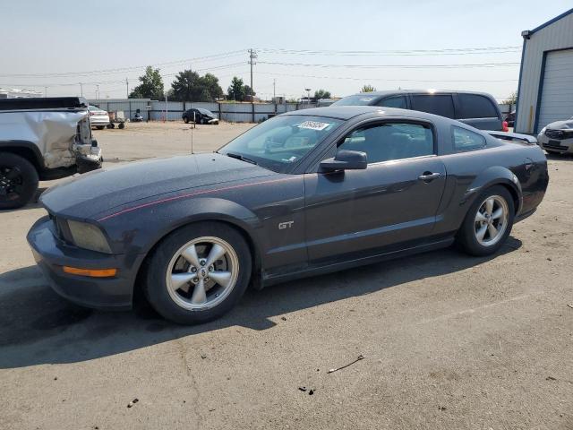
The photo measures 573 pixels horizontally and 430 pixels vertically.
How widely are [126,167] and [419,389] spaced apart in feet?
9.50

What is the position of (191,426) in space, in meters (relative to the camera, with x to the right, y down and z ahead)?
(-0.46, 1.03, 2.34)

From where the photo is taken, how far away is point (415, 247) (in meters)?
4.32

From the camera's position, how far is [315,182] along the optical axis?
3684mm

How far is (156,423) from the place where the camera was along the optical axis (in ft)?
7.73

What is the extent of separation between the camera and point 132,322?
3.39m

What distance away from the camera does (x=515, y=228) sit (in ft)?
19.3

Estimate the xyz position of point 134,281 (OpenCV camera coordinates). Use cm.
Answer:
(-100, 44, 315)

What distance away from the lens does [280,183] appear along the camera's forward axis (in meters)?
3.57

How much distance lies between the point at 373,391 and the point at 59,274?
2.10 meters

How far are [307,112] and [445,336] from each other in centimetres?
245

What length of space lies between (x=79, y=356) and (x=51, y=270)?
617 mm

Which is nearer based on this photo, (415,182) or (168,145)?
(415,182)

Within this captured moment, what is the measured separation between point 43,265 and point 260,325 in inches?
61.0

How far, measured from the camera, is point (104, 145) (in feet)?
55.7

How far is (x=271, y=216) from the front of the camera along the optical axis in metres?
3.48

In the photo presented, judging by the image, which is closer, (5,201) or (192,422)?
(192,422)

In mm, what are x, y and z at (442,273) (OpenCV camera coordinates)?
(1430, 537, 4395)

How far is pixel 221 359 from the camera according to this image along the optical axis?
2932 millimetres

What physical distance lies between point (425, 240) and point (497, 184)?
1.01 meters

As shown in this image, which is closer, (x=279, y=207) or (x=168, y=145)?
(x=279, y=207)

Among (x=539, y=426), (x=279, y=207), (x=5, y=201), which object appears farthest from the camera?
(x=5, y=201)

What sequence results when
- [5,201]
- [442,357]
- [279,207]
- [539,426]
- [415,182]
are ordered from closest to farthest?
[539,426], [442,357], [279,207], [415,182], [5,201]
